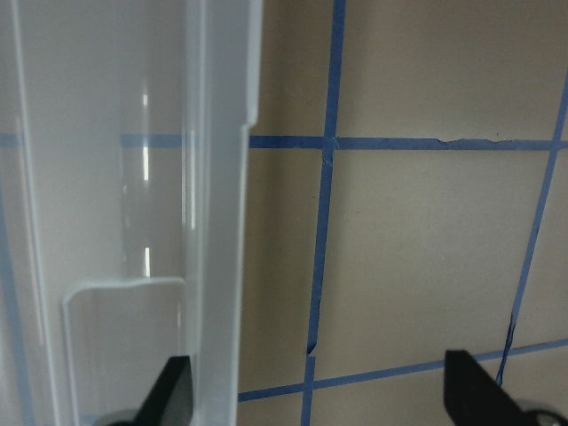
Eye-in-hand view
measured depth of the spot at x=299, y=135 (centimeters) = 32.7
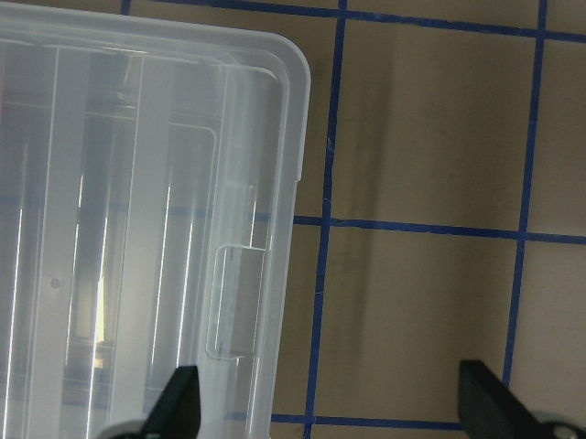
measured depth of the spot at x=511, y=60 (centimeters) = 49.2
